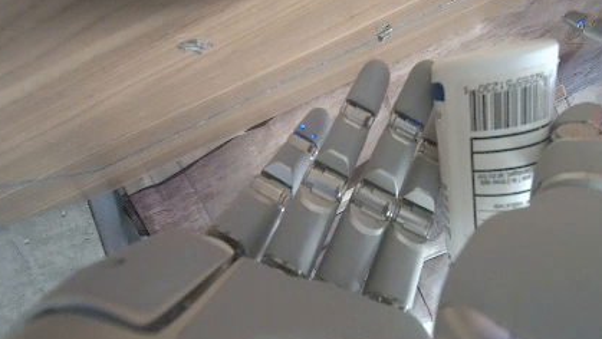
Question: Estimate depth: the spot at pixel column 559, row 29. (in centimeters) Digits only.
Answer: 57.8

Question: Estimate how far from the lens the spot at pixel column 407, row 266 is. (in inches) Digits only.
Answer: 4.1

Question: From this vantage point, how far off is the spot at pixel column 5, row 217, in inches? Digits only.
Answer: 21.3

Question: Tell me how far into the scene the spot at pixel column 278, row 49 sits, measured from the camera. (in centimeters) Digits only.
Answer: 30.2

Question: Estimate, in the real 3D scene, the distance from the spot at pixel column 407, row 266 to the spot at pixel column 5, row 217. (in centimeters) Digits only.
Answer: 63.8

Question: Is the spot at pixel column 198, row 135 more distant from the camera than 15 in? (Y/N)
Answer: Y

